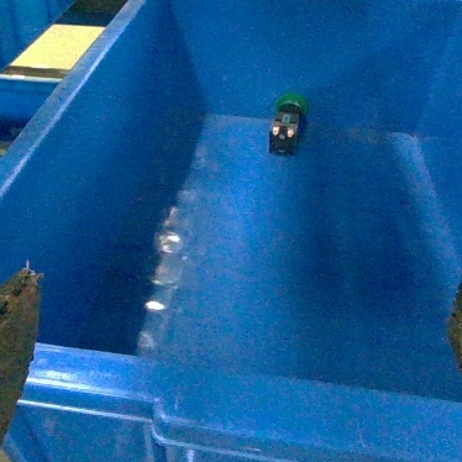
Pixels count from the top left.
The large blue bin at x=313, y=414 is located 87 mm from the end effector's fingertips.
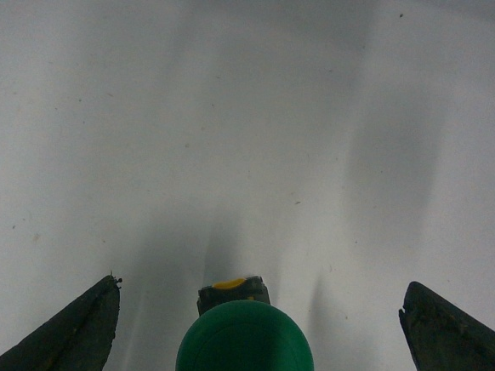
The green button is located 21 mm from the end effector's fingertips.
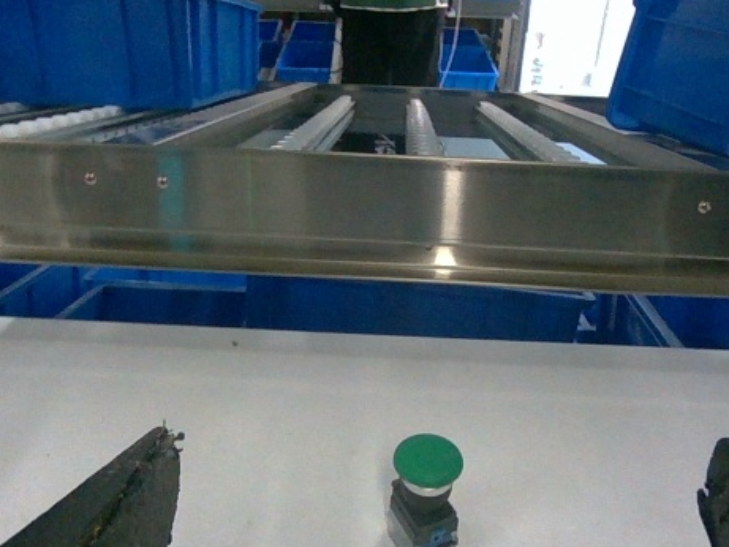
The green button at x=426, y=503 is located 260 mm from the end effector's fingertips.
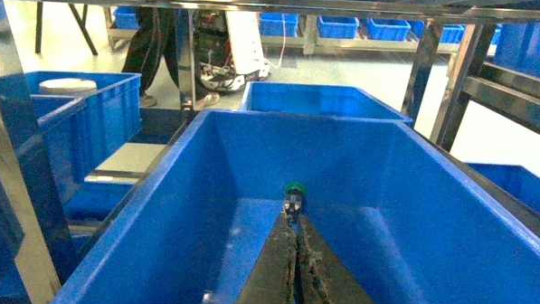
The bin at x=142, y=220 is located 246 mm from the end effector's fingertips.
